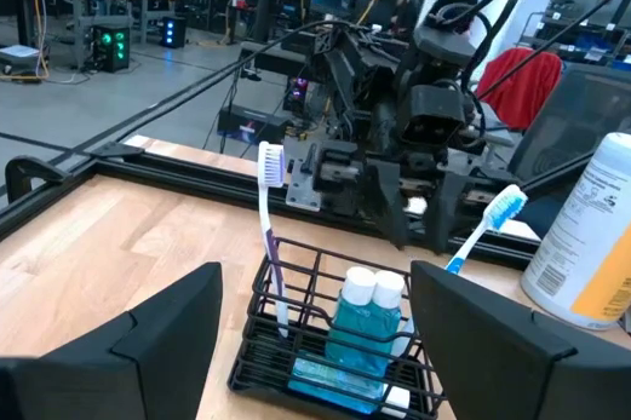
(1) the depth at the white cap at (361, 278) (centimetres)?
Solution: 29.3
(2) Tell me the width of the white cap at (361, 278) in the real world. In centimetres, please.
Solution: 2.2
